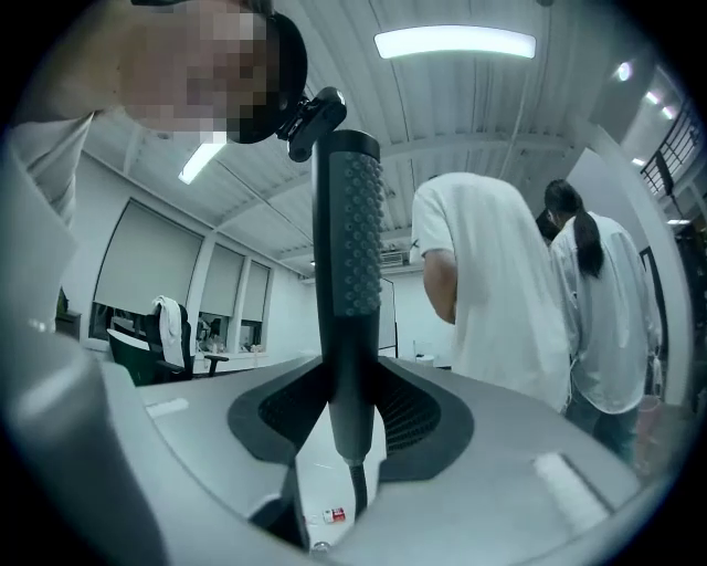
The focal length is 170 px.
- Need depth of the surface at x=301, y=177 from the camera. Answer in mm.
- About 1896 mm
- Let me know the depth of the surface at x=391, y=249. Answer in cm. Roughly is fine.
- About 378 cm
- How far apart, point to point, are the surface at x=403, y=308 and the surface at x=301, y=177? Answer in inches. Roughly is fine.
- About 139 in
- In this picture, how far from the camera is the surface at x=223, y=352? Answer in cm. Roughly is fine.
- About 269 cm
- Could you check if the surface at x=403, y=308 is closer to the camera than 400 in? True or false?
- True
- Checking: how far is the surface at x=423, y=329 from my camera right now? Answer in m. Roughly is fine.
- About 3.74 m
